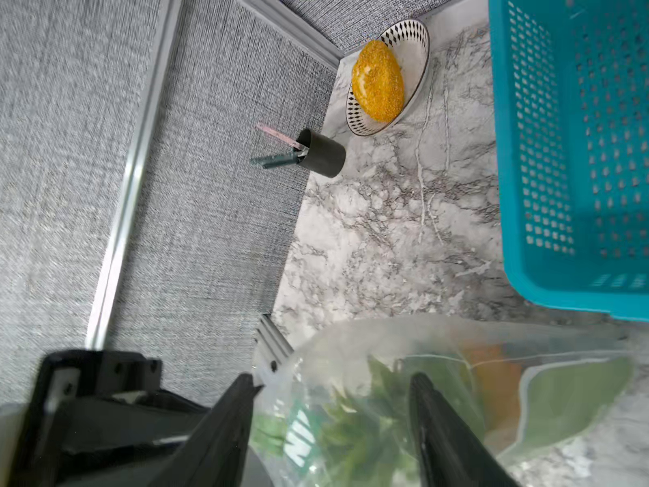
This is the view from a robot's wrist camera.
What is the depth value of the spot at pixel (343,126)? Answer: Approximately 0.663 metres
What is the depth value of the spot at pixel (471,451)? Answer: Approximately 0.062 metres
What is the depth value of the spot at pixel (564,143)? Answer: Approximately 0.283 metres
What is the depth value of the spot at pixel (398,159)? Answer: Approximately 0.500 metres
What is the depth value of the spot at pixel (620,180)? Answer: Approximately 0.255 metres
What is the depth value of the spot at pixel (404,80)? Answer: Approximately 0.501 metres
